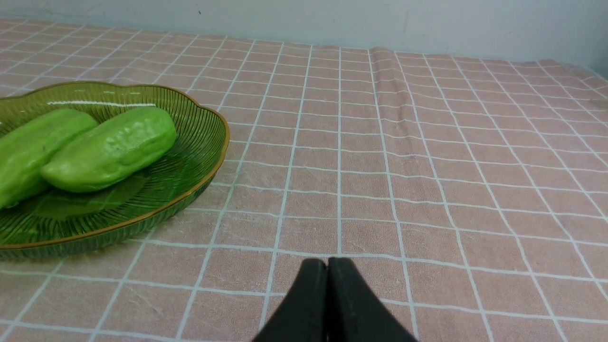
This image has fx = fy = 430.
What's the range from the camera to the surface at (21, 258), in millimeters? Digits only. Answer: 297
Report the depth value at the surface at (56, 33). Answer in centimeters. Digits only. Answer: 67.8
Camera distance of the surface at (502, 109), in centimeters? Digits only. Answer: 56.9
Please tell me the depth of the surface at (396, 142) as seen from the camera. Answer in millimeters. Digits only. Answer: 476
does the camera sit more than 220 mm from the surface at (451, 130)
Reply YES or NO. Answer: YES.
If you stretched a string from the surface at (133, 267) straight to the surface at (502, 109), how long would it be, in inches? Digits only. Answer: 19.1
